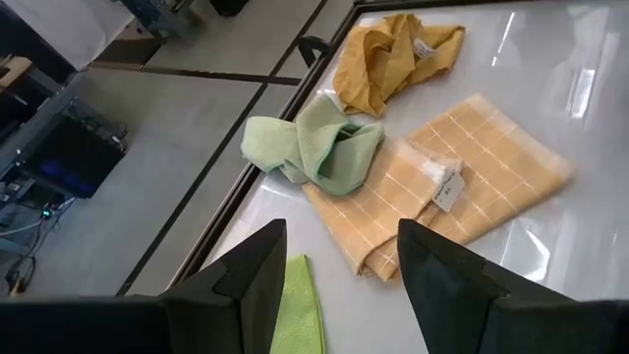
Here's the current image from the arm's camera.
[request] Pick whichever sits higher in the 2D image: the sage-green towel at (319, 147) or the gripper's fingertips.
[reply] the sage-green towel at (319, 147)
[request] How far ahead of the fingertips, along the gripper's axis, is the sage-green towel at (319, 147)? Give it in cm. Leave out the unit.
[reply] 37.2
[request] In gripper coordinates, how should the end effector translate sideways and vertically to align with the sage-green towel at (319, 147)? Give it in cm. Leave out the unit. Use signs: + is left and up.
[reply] (0.7, -6.4)
